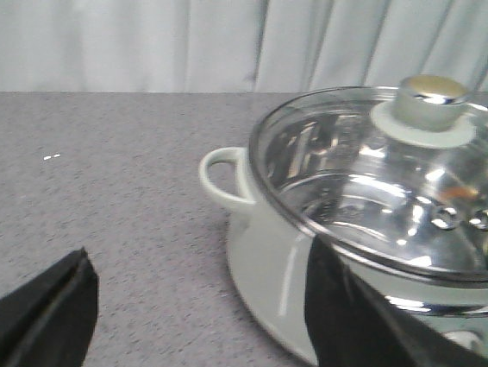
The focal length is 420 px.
If the lid knob slid sideways at a constant speed, which way, left or right, would get it out of the photo sooner?
right

Swinging the camera right or left: which one points it more at the lid knob?
right

